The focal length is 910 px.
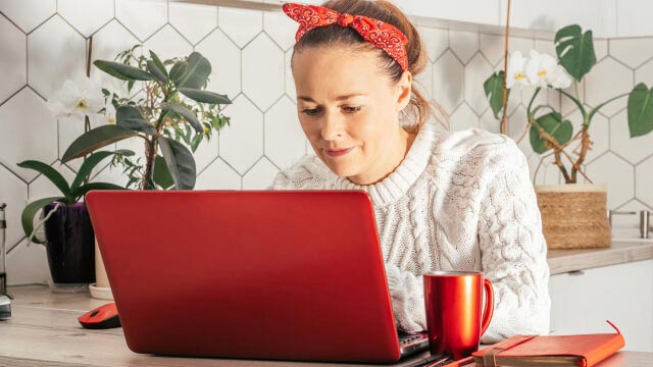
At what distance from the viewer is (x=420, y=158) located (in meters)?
1.60

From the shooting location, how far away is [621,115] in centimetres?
288

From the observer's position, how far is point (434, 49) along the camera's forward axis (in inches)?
106

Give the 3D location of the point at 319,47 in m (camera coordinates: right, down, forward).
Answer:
(-0.01, -0.22, 1.48)

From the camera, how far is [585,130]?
2572mm

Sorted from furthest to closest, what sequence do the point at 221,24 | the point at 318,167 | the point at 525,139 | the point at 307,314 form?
the point at 525,139 > the point at 221,24 > the point at 318,167 > the point at 307,314

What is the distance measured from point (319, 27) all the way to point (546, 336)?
2.24 feet

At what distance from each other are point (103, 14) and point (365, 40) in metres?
0.83

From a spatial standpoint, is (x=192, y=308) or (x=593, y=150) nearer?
(x=192, y=308)

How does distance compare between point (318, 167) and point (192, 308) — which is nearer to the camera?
point (192, 308)

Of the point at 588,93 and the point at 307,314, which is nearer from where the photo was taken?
the point at 307,314

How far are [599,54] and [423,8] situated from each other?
740 millimetres

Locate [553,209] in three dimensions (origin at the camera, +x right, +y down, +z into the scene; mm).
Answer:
(600, 69, 2410)

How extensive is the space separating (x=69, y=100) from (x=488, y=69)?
4.71ft

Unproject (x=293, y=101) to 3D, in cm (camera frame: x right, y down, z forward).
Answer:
(-9, -22, 241)

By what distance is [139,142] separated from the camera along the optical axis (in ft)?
6.97

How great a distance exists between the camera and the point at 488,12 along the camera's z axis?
2637mm

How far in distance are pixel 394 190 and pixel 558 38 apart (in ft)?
4.22

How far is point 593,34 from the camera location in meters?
2.81

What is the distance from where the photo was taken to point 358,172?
4.95 feet

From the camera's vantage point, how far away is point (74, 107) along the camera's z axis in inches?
74.3

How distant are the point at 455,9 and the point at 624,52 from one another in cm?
67

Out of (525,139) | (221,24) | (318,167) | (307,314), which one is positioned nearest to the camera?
(307,314)
